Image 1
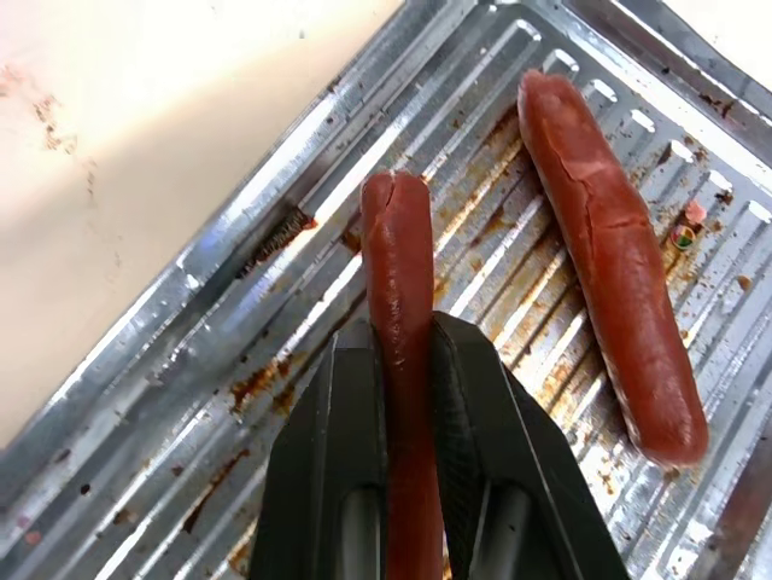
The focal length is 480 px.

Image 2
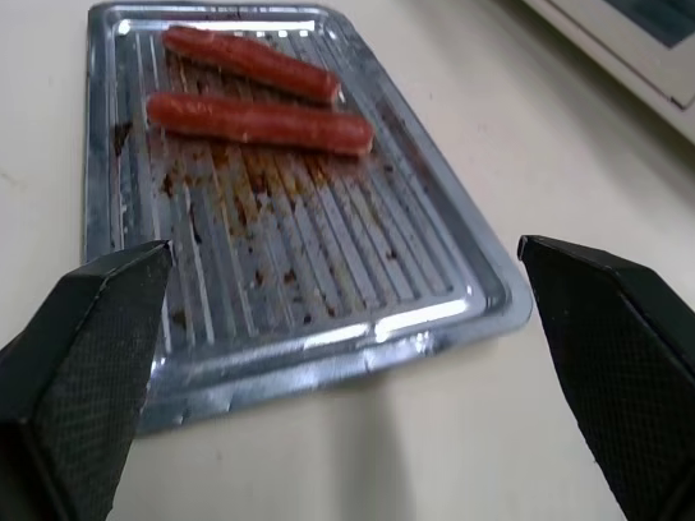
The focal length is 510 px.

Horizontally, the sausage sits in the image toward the left.
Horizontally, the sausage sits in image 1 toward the right.
